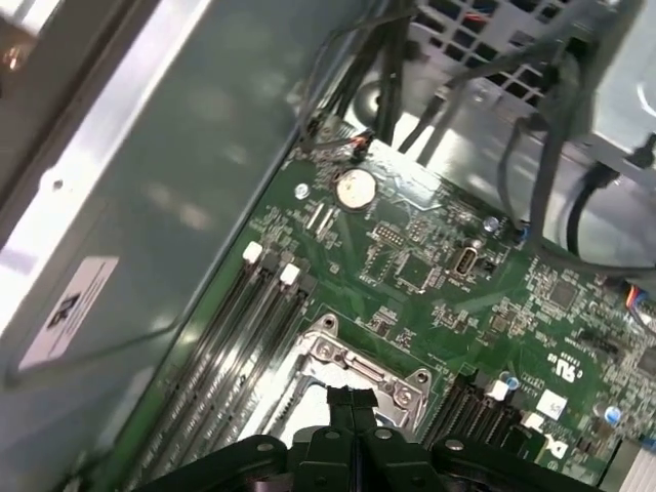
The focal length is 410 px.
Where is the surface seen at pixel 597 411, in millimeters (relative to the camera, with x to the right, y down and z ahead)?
(142, 85, 212)

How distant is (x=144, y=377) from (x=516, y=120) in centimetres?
24.7

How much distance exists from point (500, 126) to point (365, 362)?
15.4 cm

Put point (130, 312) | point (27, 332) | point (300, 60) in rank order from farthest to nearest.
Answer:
point (300, 60), point (130, 312), point (27, 332)

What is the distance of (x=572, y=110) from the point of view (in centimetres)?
14.4

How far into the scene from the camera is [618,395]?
21.3 cm

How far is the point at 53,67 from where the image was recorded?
6.4 cm

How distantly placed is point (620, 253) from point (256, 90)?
222 mm

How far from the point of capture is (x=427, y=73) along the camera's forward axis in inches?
9.33

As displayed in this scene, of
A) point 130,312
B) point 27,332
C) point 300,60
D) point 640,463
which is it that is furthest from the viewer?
point 640,463

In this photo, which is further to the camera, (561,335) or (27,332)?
(561,335)

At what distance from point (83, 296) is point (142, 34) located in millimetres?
68

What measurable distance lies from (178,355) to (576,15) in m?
0.235

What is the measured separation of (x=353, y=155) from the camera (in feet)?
0.708

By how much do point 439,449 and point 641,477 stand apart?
6.77 inches

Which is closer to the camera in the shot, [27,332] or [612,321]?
[27,332]

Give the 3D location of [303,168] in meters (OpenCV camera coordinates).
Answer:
(-0.013, -0.044, 0.216)

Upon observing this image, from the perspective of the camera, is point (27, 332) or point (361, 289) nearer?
point (27, 332)

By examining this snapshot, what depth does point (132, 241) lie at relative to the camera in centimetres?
11.2

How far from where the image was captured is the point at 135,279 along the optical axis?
12.7 cm

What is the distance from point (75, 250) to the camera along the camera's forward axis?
88 mm

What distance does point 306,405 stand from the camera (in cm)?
20.1

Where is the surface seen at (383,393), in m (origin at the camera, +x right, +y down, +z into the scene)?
(0.028, 0.072, 0.205)
